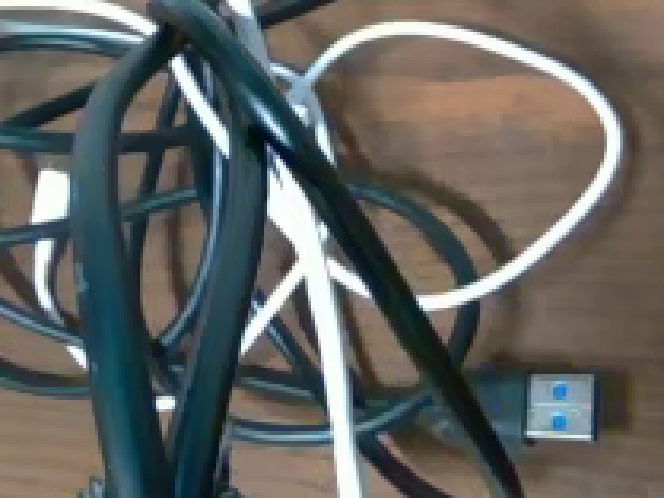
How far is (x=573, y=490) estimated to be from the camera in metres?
0.213

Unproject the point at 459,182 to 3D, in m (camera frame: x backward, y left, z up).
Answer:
(-0.250, -0.028, 0.016)

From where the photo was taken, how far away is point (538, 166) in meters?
0.246

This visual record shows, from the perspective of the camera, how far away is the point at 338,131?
0.880ft

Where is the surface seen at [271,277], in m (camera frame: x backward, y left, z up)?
(-0.253, 0.016, -0.007)

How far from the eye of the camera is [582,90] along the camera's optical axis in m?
0.248

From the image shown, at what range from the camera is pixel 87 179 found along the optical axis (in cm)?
10.5

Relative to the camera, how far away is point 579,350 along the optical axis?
22.5cm

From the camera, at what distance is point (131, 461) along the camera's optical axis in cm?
8.2

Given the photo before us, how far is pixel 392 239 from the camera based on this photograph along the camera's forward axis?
250mm

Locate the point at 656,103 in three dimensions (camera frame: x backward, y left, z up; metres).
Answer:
(-0.243, -0.069, 0.032)

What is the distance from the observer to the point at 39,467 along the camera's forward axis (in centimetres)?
25.4
